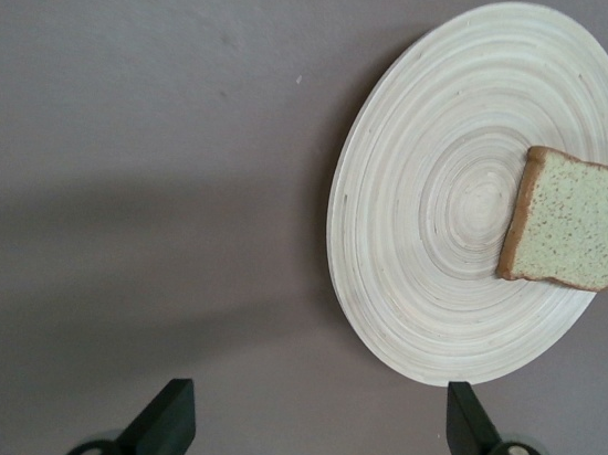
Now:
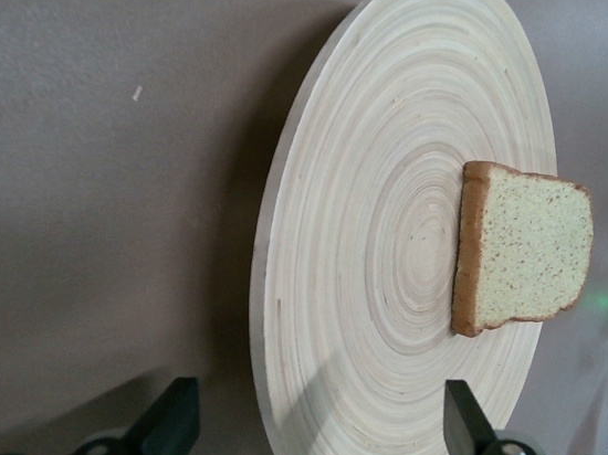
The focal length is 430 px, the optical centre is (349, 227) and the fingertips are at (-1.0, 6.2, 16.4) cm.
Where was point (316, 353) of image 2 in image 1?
[370, 240]
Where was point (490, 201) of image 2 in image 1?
[543, 178]
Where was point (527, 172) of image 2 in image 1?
[588, 162]
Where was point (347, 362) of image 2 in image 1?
[394, 257]
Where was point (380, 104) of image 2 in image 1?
[445, 94]
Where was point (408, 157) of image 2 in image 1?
[470, 134]
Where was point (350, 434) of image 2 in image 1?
[387, 302]
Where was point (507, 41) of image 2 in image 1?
[581, 52]
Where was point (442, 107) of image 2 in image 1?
[508, 101]
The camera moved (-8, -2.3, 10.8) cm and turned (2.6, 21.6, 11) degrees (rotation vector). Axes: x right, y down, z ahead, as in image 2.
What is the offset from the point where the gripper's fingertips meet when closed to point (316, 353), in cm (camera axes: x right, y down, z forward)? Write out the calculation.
In image 1: (370, 240)
Lens distortion: small
Without the rotation = (370, 240) rotated by (-2.6, -21.6, -11) degrees = (208, 273)
Parallax in x = 208 - 316 = -108 px
Pixels from centre = 208 - 349 = -141 px
Depth = (focal length * move right - pixels from centre * move ahead) / parallax = (430 * (-8) - (-141) * 10.8) / (-108) = (-3440 - (-1522.8)) / (-108) = -1917.2 / (-108) = 17.8 cm
Right of the camera = (x - centre x) * depth / focal length = (316 - 349) * 17.8 / 430 = -1.4 cm
Down from the camera = (y - centre y) * depth / focal length = (353 - 227) * 17.8 / 430 = 5.2 cm
From the fingertips = (right, down, depth) - fingertips = (-1.4, 5.2, 17.8) - (-1.0, 6.2, 16.4) = (-0.4, -1.0, 1.4) cm
Between the fingers? maybe
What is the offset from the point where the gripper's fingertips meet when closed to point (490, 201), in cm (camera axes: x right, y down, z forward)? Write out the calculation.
In image 1: (543, 178)
Lens distortion: small
Without the rotation = (543, 178) rotated by (-2.6, -21.6, -11) degrees = (360, 183)
Parallax in x = 360 - 490 = -130 px
Pixels from centre = 360 - 349 = 11 px
Depth = (focal length * move right - pixels from centre * move ahead) / parallax = (430 * (-8) - 11 * 10.8) / (-130) = (-3440 - 118.8) / (-130) = -3558.8 / (-130) = 27.4 cm
Right of the camera = (x - centre x) * depth / focal length = (490 - 349) * 27.4 / 430 = 9.0 cm
Down from the camera = (y - centre y) * depth / focal length = (201 - 227) * 27.4 / 430 = -1.7 cm
From the fingertips = (right, down, depth) - fingertips = (9.0, -1.7, 27.4) - (-1.0, 6.2, 16.4) = (10.0, -7.9, 11.0) cm
Between the fingers? no
